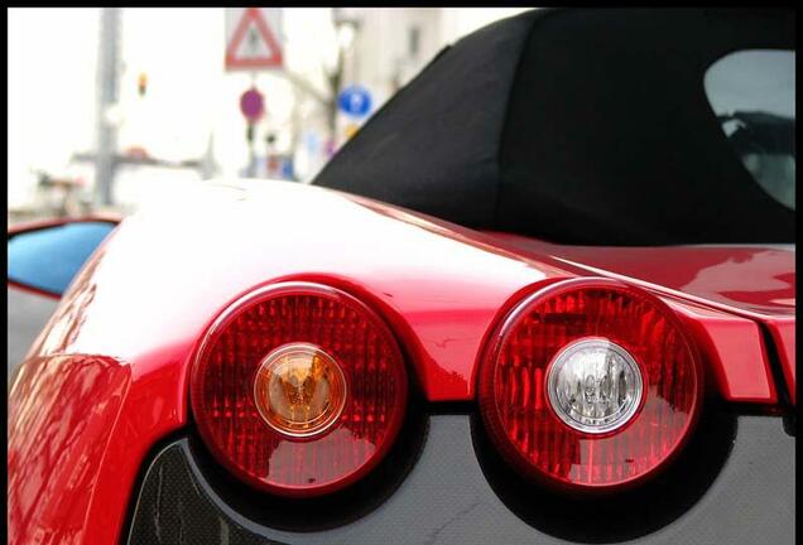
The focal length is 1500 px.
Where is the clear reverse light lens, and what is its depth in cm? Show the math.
Position in the image: (594, 385)
Opposite edges: (558, 353), (631, 418)
Span in the image = √((631 − 558)² + (418 − 353)²) = 98 px
Physical span ≈ 7.4 cm
Depth = focal length × physical span / span in the image = 1500 × 7.4 / 98 = 113.3 cm
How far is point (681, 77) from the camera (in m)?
1.788
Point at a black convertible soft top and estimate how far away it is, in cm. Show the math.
Position in the image: (575, 130)
Opposite edges: (321, 172), (791, 47)
Span in the image = √((791 − 321)² + (172 − 47)²) = 486 px
Physical span ≈ 56.1 cm
Depth = focal length × physical span / span in the image = 1500 × 56.1 / 486 = 173.1 cm
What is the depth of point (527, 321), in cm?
114.1
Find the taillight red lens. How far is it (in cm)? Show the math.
Position in the image: (590, 385)
Opposite edges: (481, 400), (701, 367)
Span in the image = √((701 − 481)² + (400 − 367)²) = 222 px
Physical span ≈ 16.9 cm
Depth = focal length × physical span / span in the image = 1500 × 16.9 / 222 = 114.2 cm
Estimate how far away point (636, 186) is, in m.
1.702
